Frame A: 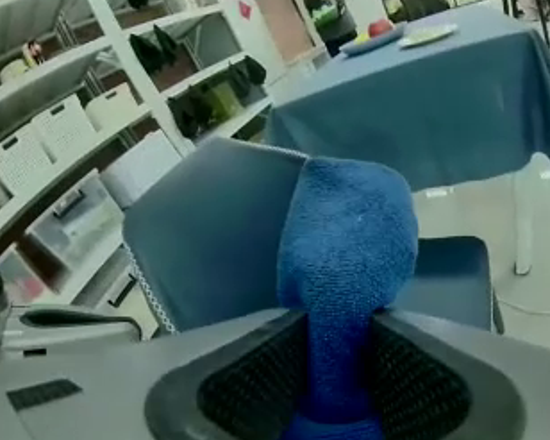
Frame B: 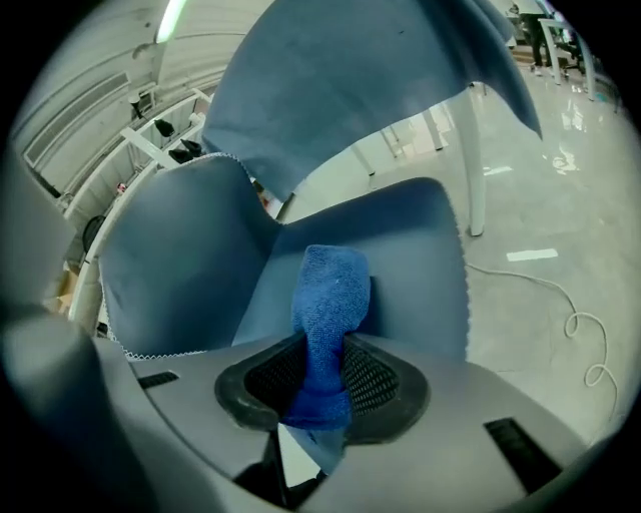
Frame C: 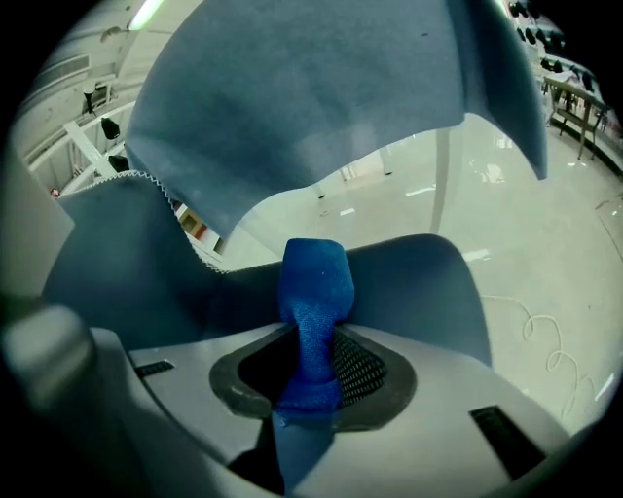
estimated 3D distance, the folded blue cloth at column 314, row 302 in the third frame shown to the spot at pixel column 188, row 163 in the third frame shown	31.2 centimeters
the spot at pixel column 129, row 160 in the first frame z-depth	128.0 centimeters
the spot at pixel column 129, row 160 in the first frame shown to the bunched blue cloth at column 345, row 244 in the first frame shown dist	142.1 centimeters
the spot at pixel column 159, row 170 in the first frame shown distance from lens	140.5 centimeters
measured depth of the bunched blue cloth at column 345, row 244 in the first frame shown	10.7 centimeters
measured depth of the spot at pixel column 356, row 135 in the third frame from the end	57.8 centimeters
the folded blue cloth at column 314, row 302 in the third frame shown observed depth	10.4 centimeters
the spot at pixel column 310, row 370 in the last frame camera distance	9.2 centimeters
